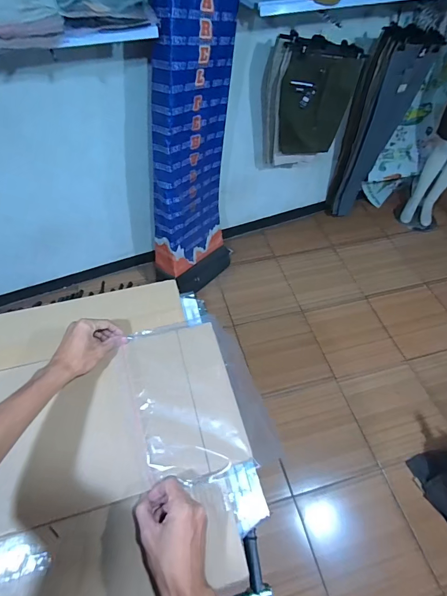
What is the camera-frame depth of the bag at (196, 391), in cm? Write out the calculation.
Opposite edges: (183, 322), (218, 473)
Physical span across the view: about 27.4 cm
Span in the image = sqrt((218 - 183)^2 + (473 - 322)^2) = 155 px
Focal length: about 330 px
Distance from the camera = focal length * physical span / span in the image = 330 * 27.4 / 155 = 58.3 cm
